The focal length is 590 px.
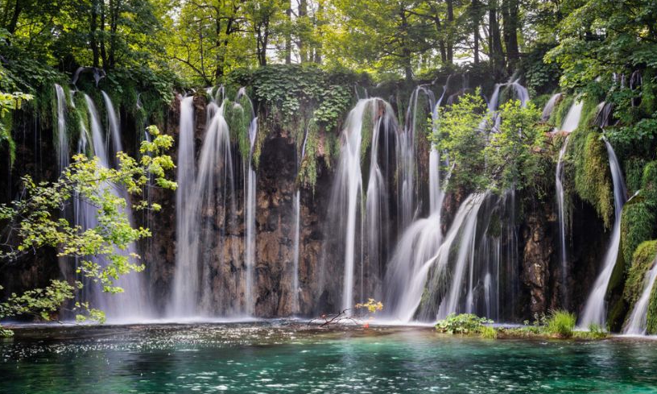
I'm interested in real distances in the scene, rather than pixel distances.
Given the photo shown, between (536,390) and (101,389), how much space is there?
18.4 feet

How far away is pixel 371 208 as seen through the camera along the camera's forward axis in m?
23.6

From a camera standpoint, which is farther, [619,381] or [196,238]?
[196,238]

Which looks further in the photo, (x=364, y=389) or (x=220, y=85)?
(x=220, y=85)

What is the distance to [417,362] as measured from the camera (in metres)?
9.98

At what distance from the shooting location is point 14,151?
18673 mm

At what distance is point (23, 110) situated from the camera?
2100cm

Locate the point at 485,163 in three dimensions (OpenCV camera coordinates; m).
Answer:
(5.14, -1.08, 19.32)

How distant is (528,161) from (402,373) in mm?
11256

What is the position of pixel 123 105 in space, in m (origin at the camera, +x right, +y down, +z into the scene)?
(-7.90, -3.51, 23.12)

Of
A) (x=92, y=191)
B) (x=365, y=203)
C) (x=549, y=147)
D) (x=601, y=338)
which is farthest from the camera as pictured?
(x=365, y=203)

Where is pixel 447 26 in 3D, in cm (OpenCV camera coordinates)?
(518, -740, 2581)

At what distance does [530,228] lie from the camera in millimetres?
17827

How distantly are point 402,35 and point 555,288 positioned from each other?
1349cm

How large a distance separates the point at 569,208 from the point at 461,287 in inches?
156

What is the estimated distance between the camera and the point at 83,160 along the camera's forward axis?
11.3 meters

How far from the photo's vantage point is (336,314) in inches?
933

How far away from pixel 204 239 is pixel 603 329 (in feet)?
51.1

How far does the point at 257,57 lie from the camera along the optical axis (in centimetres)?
2994

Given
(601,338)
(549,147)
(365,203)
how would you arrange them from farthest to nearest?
(365,203), (549,147), (601,338)

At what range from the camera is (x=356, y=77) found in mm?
26220

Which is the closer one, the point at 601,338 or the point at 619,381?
the point at 619,381

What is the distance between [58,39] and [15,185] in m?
5.89
